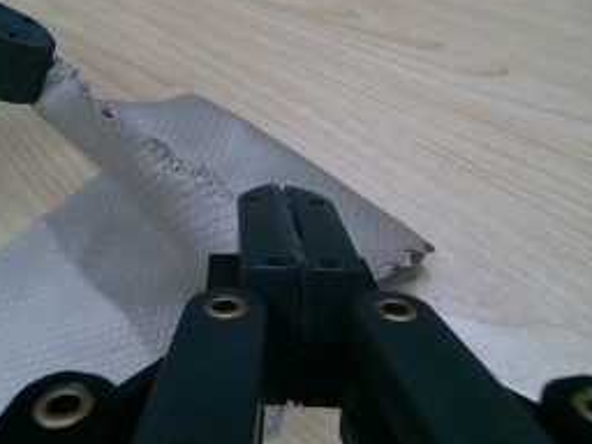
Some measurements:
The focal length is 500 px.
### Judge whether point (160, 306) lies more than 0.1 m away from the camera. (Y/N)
Y.

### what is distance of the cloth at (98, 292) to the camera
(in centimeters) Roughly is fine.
18 cm.

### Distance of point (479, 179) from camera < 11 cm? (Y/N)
N.

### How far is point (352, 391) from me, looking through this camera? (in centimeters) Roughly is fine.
8 cm.

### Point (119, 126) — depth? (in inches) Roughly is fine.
6 in.

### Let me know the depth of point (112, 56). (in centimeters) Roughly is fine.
26 cm.

